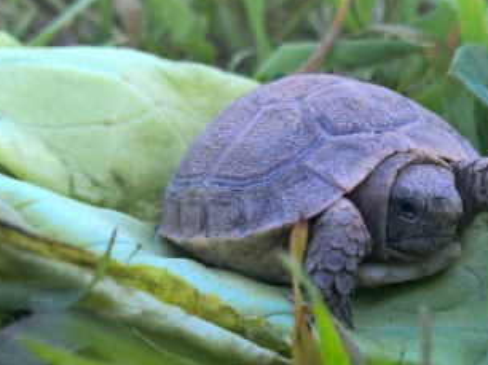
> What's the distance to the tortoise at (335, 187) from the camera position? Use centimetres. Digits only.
18.3
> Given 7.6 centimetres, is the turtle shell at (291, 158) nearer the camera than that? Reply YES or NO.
NO
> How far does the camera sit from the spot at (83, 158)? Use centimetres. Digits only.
19.0
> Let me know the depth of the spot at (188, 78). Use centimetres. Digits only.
20.8
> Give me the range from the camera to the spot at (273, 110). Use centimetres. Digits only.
18.7
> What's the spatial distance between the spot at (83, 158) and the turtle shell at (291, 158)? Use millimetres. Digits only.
29
